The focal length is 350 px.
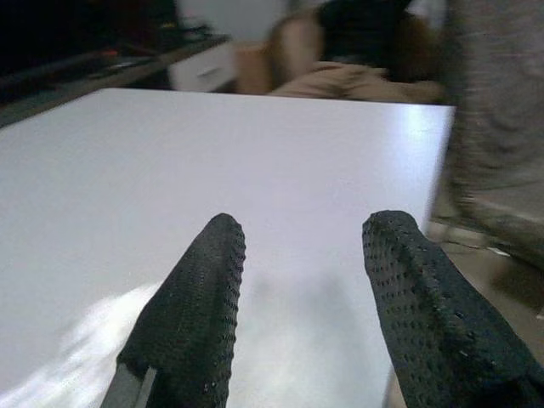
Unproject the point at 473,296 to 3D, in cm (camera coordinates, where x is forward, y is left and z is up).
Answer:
(6.4, -3.7, -1.7)

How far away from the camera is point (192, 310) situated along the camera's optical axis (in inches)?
2.47

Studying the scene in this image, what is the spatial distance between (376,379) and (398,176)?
0.776 feet

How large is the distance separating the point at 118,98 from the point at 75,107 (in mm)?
104

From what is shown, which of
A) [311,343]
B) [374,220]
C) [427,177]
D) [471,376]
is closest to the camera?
[471,376]

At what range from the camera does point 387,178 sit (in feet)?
1.242

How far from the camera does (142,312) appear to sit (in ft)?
0.215

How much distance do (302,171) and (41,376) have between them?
0.985ft

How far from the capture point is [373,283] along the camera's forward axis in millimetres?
97

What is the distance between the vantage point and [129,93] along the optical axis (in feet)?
2.840

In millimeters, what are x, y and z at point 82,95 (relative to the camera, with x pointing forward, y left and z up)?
(1093, 609, 351)

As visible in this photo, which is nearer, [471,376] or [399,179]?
[471,376]

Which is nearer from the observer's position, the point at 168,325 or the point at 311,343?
the point at 168,325

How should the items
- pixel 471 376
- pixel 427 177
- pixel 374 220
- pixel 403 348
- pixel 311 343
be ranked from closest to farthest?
pixel 471 376
pixel 403 348
pixel 374 220
pixel 311 343
pixel 427 177

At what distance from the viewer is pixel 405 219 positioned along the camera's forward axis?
0.088 m

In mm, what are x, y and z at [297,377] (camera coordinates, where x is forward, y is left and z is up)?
(203, -14, -101)

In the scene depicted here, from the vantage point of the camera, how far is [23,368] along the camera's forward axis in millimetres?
234

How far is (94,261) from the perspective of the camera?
0.319m

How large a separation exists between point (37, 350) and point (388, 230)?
269 mm

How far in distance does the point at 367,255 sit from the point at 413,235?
26 mm

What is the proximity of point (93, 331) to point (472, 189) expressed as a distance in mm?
792

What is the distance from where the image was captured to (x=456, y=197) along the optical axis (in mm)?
789

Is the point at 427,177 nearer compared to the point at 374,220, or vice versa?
the point at 374,220
